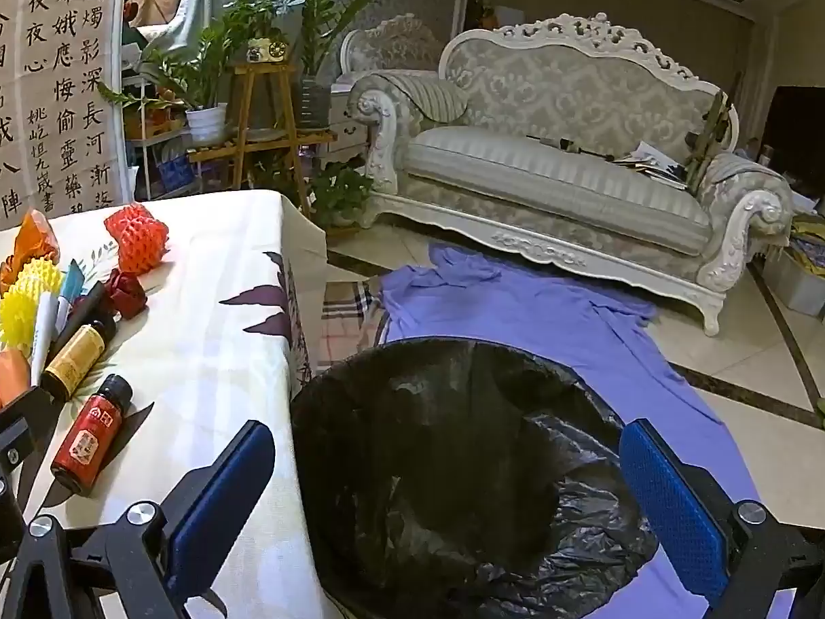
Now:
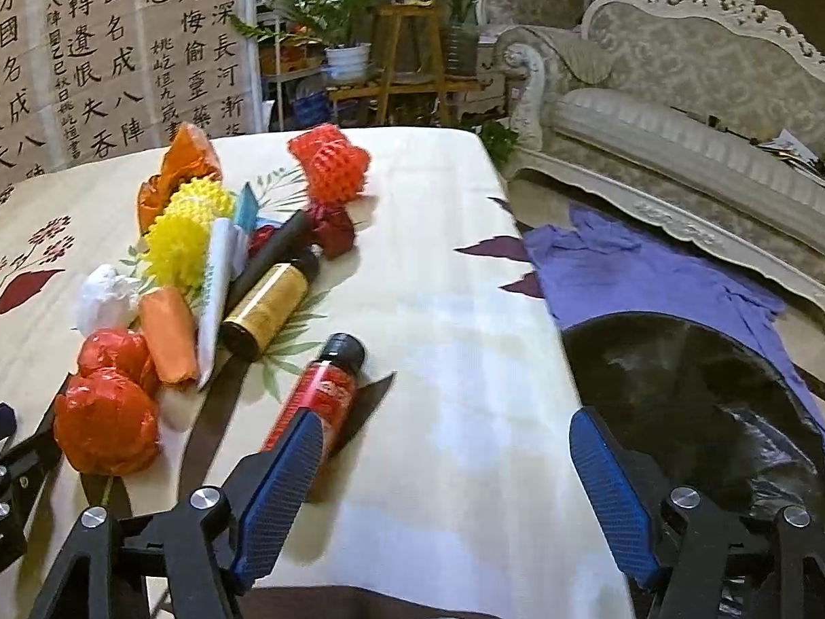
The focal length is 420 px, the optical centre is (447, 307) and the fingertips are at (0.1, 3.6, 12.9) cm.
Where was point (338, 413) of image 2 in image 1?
[103, 431]
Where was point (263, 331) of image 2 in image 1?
[69, 378]
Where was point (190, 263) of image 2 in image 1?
[28, 329]
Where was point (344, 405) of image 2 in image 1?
[109, 425]
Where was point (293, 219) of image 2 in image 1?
[95, 289]
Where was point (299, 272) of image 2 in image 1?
[96, 332]
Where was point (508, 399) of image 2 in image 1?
[229, 419]
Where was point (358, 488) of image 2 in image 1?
[118, 486]
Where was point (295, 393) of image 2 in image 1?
[78, 418]
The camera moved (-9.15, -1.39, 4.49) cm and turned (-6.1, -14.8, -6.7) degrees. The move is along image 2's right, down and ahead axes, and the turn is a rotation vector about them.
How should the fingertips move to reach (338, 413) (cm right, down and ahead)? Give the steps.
In image 1: (103, 431)
Lens distortion: too large to triangulate
Estimated depth ≈ 15.2 cm
Right of the camera ≈ -4.2 cm
Down from the camera ≈ 4.0 cm
From the fingertips = (right, down, depth) − fingertips = (-4.2, 4.0, 15.2) − (0.1, 3.6, 12.9) = (-4.3, 0.4, 2.3) cm
Is that point where the fingertips would close? no
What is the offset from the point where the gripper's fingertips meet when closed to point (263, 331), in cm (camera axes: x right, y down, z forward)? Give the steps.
In image 1: (69, 378)
Lens distortion: too large to triangulate
Estimated depth ≈ 17.9 cm
Right of the camera ≈ -8.4 cm
Down from the camera ≈ 1.1 cm
From the fingertips = (right, down, depth) − fingertips = (-8.4, 1.1, 17.9) − (0.1, 3.6, 12.9) = (-8.5, -2.5, 5.0) cm
Is that point where the fingertips would close? no
